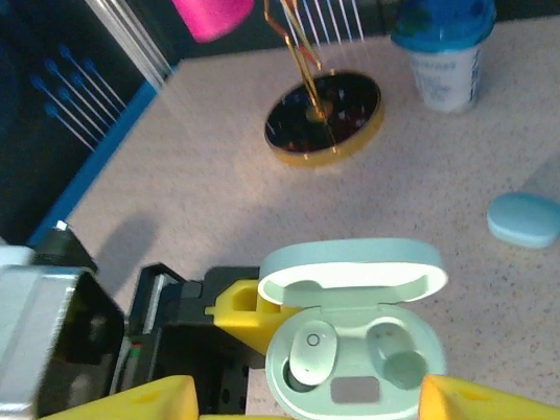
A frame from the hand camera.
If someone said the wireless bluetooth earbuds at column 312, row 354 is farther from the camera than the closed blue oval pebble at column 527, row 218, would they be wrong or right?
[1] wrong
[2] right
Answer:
[1]
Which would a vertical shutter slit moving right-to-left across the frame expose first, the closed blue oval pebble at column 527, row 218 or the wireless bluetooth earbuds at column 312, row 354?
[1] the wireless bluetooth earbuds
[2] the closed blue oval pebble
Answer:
[2]
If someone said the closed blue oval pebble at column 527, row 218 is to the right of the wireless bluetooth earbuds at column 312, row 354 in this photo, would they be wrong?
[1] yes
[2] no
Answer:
[2]
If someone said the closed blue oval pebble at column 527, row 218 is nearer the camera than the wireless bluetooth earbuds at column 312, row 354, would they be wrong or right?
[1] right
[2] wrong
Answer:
[2]
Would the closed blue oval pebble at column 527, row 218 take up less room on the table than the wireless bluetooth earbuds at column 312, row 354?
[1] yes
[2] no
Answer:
[2]
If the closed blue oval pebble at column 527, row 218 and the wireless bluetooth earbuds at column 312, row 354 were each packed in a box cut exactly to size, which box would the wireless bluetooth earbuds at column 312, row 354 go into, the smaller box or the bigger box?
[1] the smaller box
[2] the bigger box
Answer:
[1]
